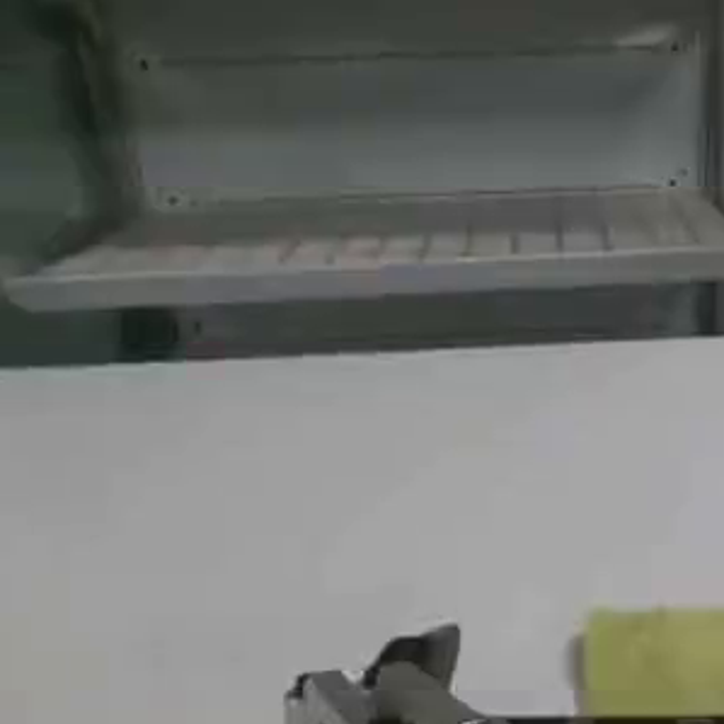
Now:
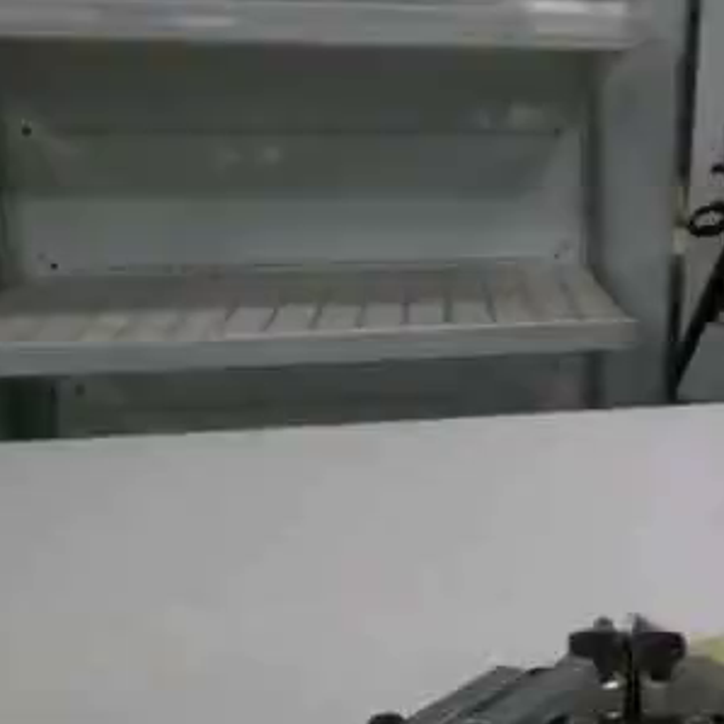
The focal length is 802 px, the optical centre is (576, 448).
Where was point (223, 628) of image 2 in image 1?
[324, 559]
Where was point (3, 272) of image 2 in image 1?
[126, 207]
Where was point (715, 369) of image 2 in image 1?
out of view
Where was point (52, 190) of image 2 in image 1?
[169, 123]
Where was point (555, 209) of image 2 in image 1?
[672, 132]
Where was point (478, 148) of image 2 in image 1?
[591, 67]
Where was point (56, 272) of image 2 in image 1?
[176, 206]
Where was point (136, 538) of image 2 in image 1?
[238, 462]
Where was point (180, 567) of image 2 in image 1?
[281, 493]
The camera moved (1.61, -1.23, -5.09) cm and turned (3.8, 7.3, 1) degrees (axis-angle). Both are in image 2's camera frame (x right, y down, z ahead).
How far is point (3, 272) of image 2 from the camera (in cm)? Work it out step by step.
Match in image 1: (126, 207)
Lens distortion: too large to triangulate
Estimated depth ≈ 120.5 cm
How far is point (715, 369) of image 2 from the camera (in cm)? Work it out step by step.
Match in image 1: out of view, so can't triangulate
Estimated depth ≈ 148.9 cm
